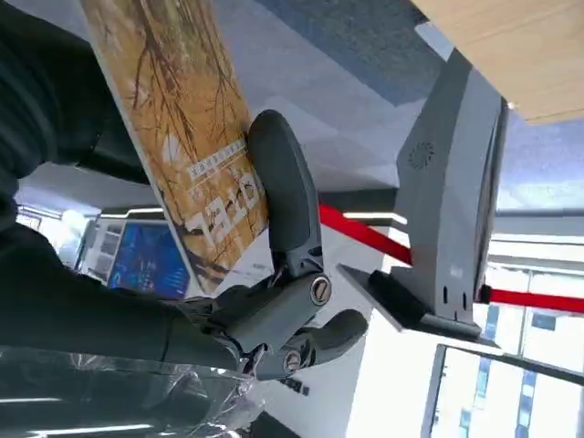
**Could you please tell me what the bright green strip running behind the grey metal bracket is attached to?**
The strip running behind the grey metal bracket is red rather than green, and I can't tell for certain what it is attached to.

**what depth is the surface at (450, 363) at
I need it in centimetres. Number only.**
367.5

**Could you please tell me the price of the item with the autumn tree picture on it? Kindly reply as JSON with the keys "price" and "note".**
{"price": null, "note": "The price can't be told from this photo."}

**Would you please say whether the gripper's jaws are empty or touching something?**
One of the gripper's dark fingers is touching or very close to the printed item, so the gripper doesn't appear to be clear of objects.

